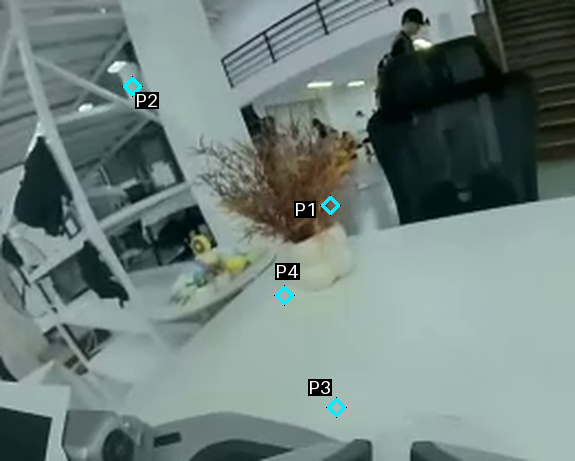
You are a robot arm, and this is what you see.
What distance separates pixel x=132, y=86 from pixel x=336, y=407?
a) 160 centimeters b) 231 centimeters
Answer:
a)
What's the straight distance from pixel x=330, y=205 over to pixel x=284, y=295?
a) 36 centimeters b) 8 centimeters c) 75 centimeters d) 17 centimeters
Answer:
d)
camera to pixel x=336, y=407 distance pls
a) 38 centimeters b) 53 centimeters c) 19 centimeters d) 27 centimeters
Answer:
d)
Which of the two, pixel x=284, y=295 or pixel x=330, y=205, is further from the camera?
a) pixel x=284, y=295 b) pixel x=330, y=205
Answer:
a)
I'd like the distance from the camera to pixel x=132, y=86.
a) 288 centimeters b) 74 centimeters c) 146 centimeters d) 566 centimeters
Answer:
c)
